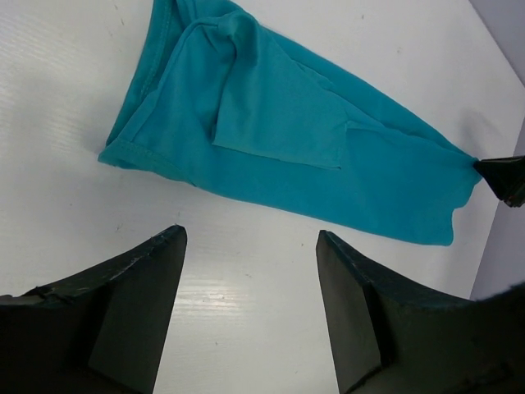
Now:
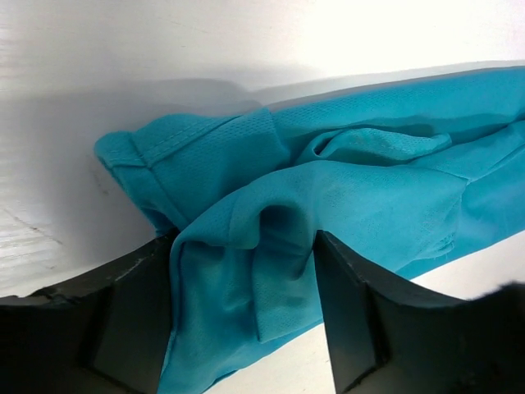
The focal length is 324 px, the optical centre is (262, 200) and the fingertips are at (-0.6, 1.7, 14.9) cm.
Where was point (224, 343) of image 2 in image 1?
[191, 134]
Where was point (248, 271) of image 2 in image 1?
[221, 87]
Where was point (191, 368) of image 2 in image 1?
[163, 126]
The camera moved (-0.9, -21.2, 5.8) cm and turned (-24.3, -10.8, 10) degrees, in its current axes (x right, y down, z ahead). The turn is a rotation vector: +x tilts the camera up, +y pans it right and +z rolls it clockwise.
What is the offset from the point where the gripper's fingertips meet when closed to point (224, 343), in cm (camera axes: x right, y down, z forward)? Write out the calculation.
Same point in image 1: (191, 134)
Lens distortion: small
Corrected for the turn = (191, 134) rotated by (24.3, 10.8, -10) degrees = (221, -17)
Disparity in y = -17 - 343 = -360 px
Pixels from centre = -17 - 200 = -217 px
Depth = (focal length * move down - pixels from centre * move ahead) / disparity = (324 * (-21.2) - (-217) * 5.8) / (-360) = (-6868.8 - (-1258.6)) / (-360) = -5610.2 / (-360) = 15.6 cm
Right of the camera = (x - centre x) * depth / focal length = (224 - 262) * 15.6 / 324 = -1.8 cm
Down from the camera = (y - centre y) * depth / focal length = (343 - 200) * 15.6 / 324 = 6.9 cm
Offset = (right, down, depth) - fingertips = (-1.8, 6.9, 15.6) - (-0.6, 1.7, 14.9) = (-1.2, 5.2, 0.7) cm
Between the fingers? no
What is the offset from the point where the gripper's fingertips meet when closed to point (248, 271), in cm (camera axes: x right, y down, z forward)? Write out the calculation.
Same point in image 1: (221, 87)
Lens distortion: small
Corrected for the turn = (221, 87) rotated by (24.3, 10.8, -10) degrees = (241, -97)
Disparity in y = -97 - 271 = -368 px
Pixels from centre = -97 - 200 = -297 px
Depth = (focal length * move down - pixels from centre * move ahead) / disparity = (324 * (-21.2) - (-297) * 5.8) / (-368) = (-6868.8 - (-1722.6)) / (-368) = -5146.2 / (-368) = 14.0 cm
Right of the camera = (x - centre x) * depth / focal length = (248 - 262) * 14.0 / 324 = -0.6 cm
Down from the camera = (y - centre y) * depth / focal length = (271 - 200) * 14.0 / 324 = 3.1 cm
Offset = (right, down, depth) - fingertips = (-0.6, 3.1, 14.0) - (-0.6, 1.7, 14.9) = (0.0, 1.4, -0.9) cm
Between the fingers? yes
